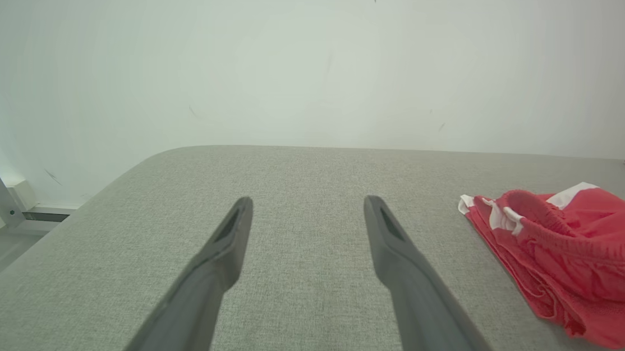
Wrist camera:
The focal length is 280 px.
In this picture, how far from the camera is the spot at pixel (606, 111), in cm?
Around 63.0 cm.
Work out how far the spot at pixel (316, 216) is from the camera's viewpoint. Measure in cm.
Roughly 30.1 cm.
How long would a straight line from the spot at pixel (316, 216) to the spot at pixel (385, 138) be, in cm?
roughly 43.9 cm
